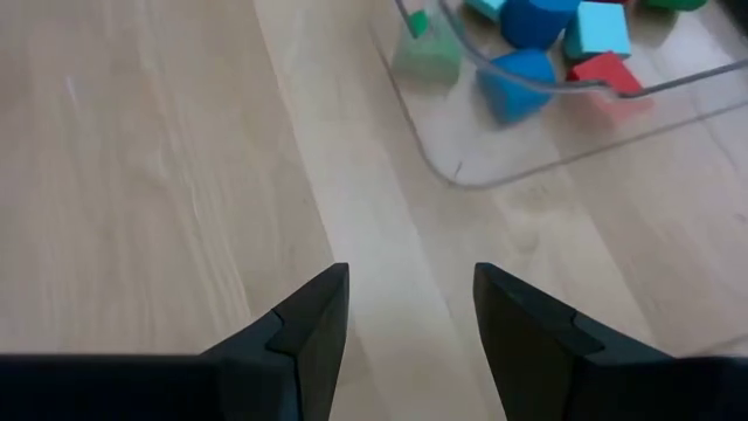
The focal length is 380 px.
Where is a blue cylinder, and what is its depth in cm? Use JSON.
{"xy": [535, 19], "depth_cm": 21.6}
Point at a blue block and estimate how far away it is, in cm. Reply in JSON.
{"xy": [596, 35], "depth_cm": 21.8}
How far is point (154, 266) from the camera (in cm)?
19.4
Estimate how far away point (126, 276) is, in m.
0.192
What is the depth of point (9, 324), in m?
0.184
